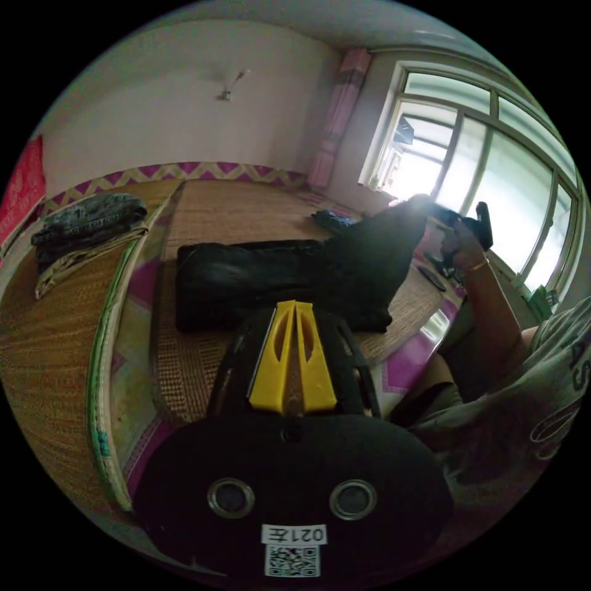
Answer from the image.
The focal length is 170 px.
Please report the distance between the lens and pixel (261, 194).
The camera is 103.9 cm from pixel (261, 194).
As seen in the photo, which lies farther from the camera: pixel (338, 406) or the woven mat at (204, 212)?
Probably the woven mat at (204, 212).
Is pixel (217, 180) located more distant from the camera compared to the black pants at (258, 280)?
yep
